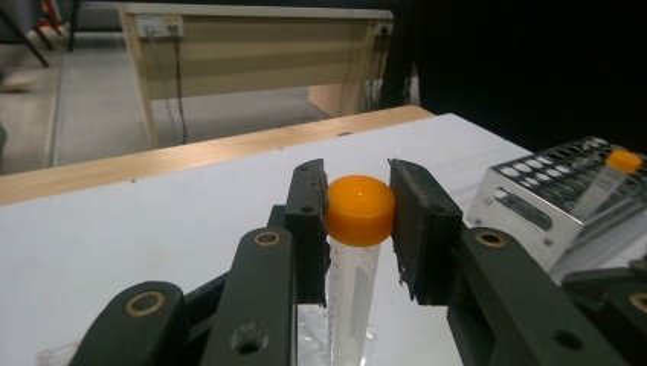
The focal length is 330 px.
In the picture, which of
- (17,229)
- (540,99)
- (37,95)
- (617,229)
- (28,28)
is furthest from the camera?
(28,28)

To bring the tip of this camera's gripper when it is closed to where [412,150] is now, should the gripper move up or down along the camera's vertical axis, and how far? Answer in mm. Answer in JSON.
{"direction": "up", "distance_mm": 55}

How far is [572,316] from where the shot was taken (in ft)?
0.17

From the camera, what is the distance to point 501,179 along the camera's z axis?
35.3 cm

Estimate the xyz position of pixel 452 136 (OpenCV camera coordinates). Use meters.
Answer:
(0.234, -0.085, 0.599)

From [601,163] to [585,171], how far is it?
4.2 centimetres

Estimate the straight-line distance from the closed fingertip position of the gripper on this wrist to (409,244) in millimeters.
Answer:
32

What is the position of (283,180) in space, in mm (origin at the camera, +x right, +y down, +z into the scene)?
(-52, -3, 431)

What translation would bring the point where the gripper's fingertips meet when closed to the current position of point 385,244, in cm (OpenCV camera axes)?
(5.6, 6.4, 24.2)

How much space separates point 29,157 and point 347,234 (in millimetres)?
2040

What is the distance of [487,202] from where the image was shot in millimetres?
373

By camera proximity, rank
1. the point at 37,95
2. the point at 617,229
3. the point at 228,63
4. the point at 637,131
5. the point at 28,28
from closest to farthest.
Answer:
the point at 617,229 → the point at 637,131 → the point at 228,63 → the point at 37,95 → the point at 28,28

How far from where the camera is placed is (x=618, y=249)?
1.256ft

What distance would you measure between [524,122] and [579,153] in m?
0.86

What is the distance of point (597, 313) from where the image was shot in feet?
0.20

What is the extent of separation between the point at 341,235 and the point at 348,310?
0.129 ft

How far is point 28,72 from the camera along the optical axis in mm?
2496

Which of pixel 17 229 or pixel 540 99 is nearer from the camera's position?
pixel 17 229

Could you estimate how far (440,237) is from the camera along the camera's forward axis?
78 mm

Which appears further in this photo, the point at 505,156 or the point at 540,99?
the point at 540,99

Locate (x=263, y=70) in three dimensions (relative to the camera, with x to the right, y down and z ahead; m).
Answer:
(-0.292, -0.546, 1.610)

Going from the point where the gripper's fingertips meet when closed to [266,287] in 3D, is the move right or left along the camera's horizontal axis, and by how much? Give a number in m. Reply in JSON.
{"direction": "left", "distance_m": 0.020}

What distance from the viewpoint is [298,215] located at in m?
0.08

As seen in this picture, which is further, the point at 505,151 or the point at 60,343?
the point at 505,151

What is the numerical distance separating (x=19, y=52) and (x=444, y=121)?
3752mm

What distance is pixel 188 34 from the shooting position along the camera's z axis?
1376mm

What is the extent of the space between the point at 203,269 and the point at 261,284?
26.9 centimetres
